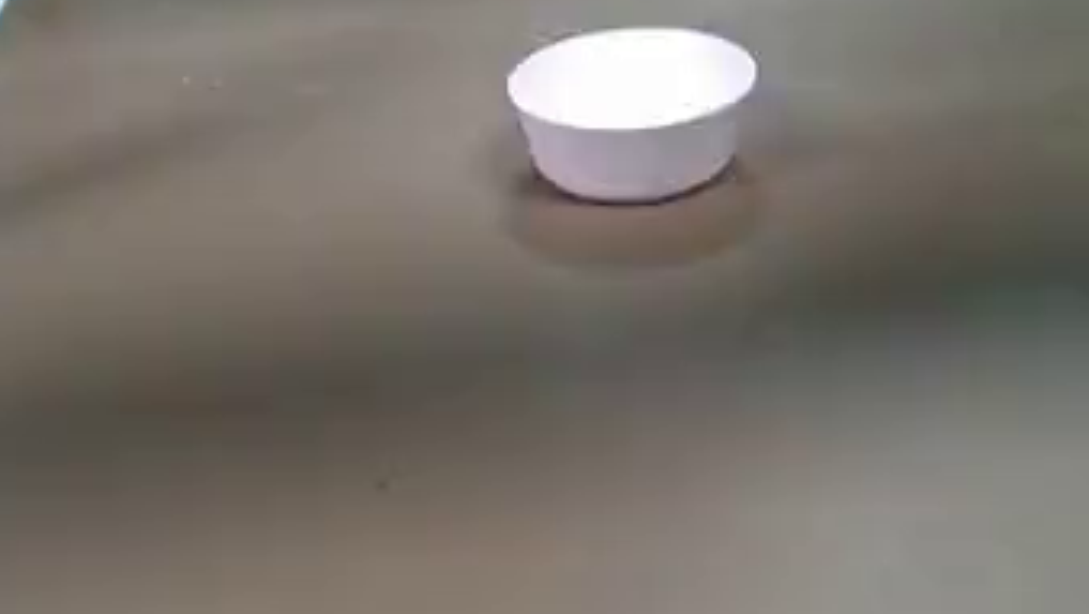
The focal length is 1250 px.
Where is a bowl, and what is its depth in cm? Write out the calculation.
Position in the image: (631, 114)
Edge pixels: (518, 115), (737, 115)
Size in pixels = 737 - 518 = 219 px
Physical size ~ 10.1 cm
Depth = focal length * physical size / size in pixels = 1250 * 10.1 / 219 = 57.6 cm
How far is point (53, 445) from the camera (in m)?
0.50
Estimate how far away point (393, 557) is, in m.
0.42
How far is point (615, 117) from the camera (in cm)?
61.8
